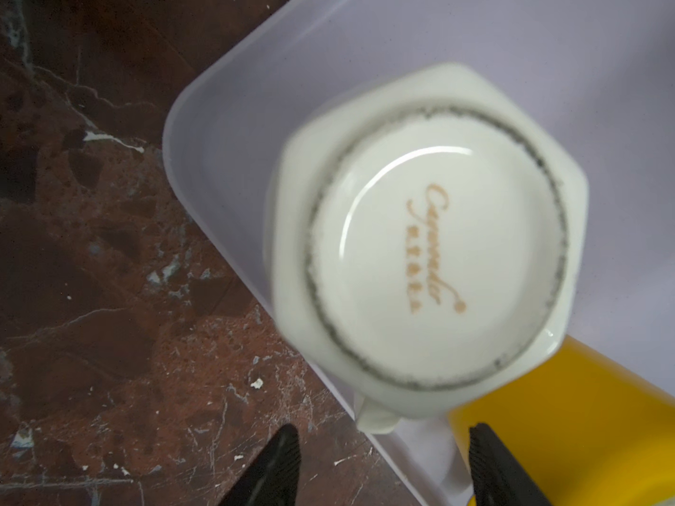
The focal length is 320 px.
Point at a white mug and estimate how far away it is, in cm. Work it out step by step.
Location: (426, 208)
Opposite edges: (273, 310), (581, 171)
Size in pixels = √((581 - 273)² + (310 - 171)²) = 338 px
Real size ≈ 6.1 cm
Depth = focal length × real size / size in pixels = 320 × 6.1 / 338 = 5.8 cm
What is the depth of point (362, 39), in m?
0.152
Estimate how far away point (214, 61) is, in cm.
15.2
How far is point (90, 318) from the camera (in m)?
0.163
